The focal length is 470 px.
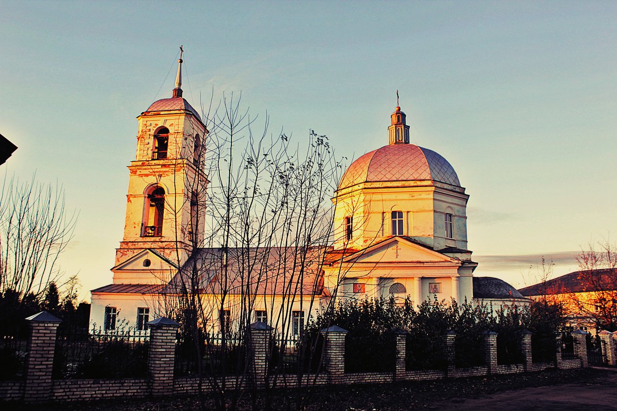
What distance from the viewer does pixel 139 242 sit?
28781 mm

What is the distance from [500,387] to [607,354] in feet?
38.3

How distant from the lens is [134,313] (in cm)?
2767

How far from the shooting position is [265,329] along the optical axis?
11.1 meters

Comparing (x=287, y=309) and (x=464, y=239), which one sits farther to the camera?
(x=464, y=239)

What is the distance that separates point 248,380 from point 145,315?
22240mm

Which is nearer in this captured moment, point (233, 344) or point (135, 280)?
point (233, 344)

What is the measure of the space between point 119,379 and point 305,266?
16.7ft

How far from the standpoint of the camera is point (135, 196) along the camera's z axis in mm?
28594

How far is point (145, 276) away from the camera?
94.3 feet

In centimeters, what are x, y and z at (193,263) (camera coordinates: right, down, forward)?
(-177, 90, 725)

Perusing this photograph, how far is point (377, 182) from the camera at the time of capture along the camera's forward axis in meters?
27.4

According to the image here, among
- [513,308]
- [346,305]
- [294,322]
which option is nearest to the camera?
[346,305]

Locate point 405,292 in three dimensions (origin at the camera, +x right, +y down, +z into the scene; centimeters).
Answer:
(515, 463, 2508)

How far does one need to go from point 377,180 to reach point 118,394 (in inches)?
801

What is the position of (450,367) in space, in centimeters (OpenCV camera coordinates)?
(446, 508, 1483)

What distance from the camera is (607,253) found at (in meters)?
32.2

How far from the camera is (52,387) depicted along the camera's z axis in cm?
945

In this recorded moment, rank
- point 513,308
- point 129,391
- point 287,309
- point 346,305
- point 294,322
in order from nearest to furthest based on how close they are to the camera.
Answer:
point 287,309 < point 129,391 < point 346,305 < point 513,308 < point 294,322

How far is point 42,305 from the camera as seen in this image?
1653cm

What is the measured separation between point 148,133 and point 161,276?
863 centimetres

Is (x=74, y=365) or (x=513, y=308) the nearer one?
(x=74, y=365)

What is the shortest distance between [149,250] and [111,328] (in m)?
17.3
